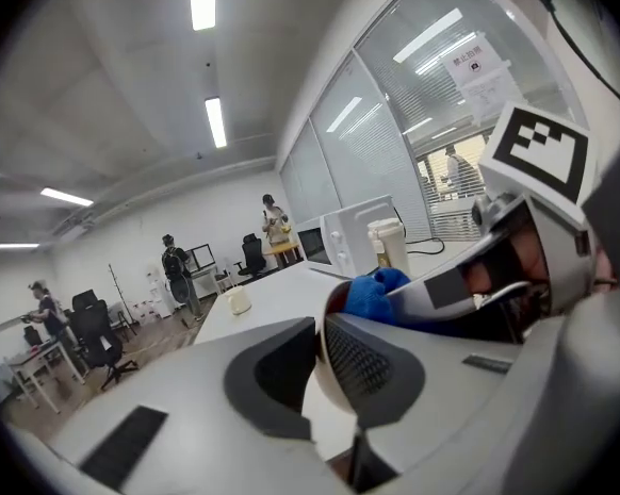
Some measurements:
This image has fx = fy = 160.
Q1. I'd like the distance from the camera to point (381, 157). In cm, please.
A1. It's roughly 121.3 cm from the lens.

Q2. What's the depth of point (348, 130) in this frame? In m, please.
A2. 1.391 m from the camera.

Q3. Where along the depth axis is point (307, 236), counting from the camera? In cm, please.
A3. About 75.1 cm.

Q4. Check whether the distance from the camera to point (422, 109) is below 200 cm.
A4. yes

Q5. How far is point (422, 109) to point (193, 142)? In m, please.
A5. I'd say 3.876 m.

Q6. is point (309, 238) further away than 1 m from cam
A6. no

